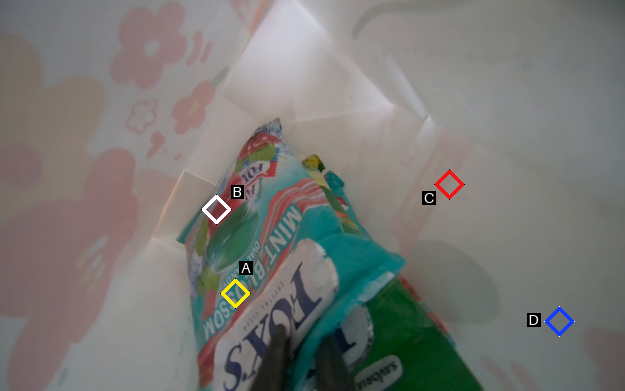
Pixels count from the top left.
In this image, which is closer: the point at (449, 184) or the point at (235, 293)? point at (235, 293)
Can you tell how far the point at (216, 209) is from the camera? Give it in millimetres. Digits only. 159
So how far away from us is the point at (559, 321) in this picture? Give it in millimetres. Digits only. 113
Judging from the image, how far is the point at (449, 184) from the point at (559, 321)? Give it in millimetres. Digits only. 84
